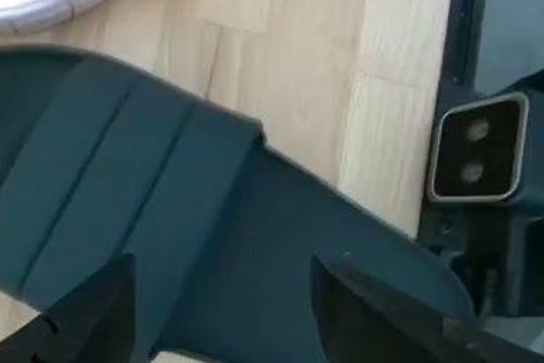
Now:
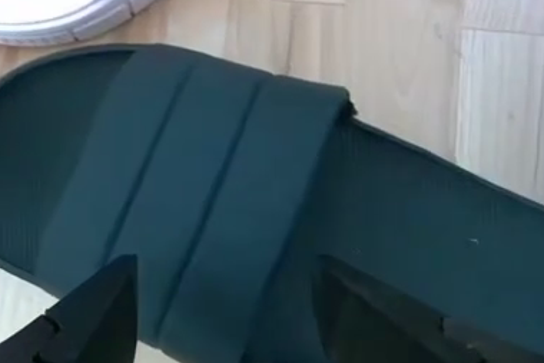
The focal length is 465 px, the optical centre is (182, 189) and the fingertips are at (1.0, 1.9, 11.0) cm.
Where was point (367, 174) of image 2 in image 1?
[267, 187]
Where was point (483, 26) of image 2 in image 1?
[370, 72]
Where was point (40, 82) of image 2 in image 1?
out of view
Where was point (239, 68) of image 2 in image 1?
[174, 92]
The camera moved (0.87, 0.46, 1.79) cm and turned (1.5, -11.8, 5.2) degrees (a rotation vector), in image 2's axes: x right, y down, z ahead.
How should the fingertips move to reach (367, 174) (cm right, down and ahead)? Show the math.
Same point in image 1: (267, 187)
Lens distortion: small
Corrected for the turn = (267, 187) rotated by (-1.5, 11.8, -5.2) degrees = (371, 187)
Parallax in y = 187 - 174 = 13 px
Pixels from centre = 187 - 189 = -2 px
Depth = (focal length * move down - pixels from centre * move ahead) / parallax = (465 * 0.46 - (-2) * 1.79) / 13 = (213.9 - (-3.58)) / 13 = 217.48 / 13 = 16.7 cm
Right of the camera = (x - centre x) * depth / focal length = (367 - 182) * 16.7 / 465 = 6.6 cm
Down from the camera = (y - centre y) * depth / focal length = (174 - 189) * 16.7 / 465 = -0.5 cm
From the fingertips = (right, down, depth) - fingertips = (6.6, -0.5, 16.7) - (1.0, 1.9, 11.0) = (5.6, -2.4, 5.7) cm
Between the fingers? no
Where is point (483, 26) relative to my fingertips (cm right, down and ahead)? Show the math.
Same point in image 1: (370, 72)
Lens distortion: small
Corrected for the turn = (370, 72) rotated by (-1.5, 11.8, -5.2) degrees = (479, 50)
Parallax in y = 50 - 26 = 24 px
Pixels from centre = 50 - 189 = -139 px
Depth = (focal length * move down - pixels from centre * move ahead) / parallax = (465 * 0.46 - (-139) * 1.79) / 24 = (213.9 - (-248.81)) / 24 = 462.71 / 24 = 19.3 cm
Right of the camera: about 12.6 cm
Down from the camera: about -6.9 cm
From the fingertips = (right, down, depth) - fingertips = (12.6, -6.9, 19.3) - (1.0, 1.9, 11.0) = (11.6, -8.8, 8.3) cm
Between the fingers? no
